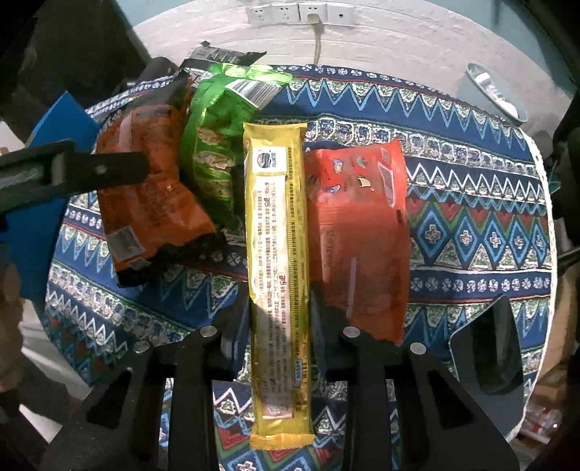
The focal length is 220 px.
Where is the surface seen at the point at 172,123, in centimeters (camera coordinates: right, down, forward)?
(-7.6, -7.9, 13.0)

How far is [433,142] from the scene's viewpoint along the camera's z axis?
162mm

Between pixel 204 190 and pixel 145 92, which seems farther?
pixel 145 92

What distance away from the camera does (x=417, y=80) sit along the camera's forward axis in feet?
1.729

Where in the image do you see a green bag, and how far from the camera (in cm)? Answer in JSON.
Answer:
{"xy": [217, 134], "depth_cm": 13.6}

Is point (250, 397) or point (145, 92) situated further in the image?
point (145, 92)

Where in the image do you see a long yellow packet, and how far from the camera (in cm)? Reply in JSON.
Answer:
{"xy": [277, 235], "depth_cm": 10.8}

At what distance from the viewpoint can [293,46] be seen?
55.3 cm

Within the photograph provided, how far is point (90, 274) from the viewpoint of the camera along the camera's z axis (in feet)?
0.563

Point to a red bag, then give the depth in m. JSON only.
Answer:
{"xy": [362, 231], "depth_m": 0.130}

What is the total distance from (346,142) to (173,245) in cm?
16.0

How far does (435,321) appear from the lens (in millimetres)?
129

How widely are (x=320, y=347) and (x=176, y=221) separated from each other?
0.111 meters

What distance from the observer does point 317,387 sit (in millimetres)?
128

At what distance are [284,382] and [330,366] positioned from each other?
0.046 metres

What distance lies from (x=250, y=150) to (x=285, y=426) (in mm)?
154

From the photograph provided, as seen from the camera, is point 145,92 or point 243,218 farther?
point 145,92

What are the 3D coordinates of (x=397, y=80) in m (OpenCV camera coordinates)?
(0.121, -0.161, 0.168)

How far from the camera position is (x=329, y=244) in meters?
0.131

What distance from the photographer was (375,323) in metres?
0.123
